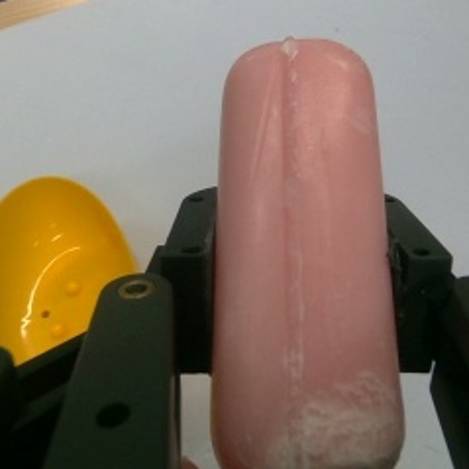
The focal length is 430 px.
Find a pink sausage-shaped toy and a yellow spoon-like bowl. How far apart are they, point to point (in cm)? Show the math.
Pink sausage-shaped toy: at (305, 371), depth ≈ 7.0 cm
Yellow spoon-like bowl: at (52, 252), depth ≈ 20.8 cm
Offset in the image plane ≈ 11.1 cm
Depth offset = 20.8 - 7.0 = 13.8 cm
Total distance = √(offset in the image plane² + depth offset²) = √(11.1² + 13.8²) = 17.7 cm
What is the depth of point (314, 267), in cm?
7.6
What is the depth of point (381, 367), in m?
0.072
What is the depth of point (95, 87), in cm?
29.9
